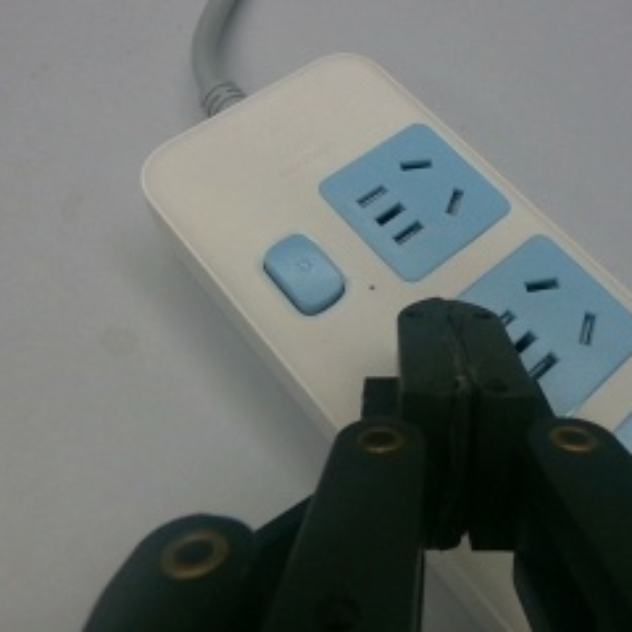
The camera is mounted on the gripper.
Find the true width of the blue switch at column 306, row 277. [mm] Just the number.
11
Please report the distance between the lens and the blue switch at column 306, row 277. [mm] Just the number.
122
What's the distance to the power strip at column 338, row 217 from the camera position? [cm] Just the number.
13.1
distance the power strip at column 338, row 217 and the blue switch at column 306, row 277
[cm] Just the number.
1.8
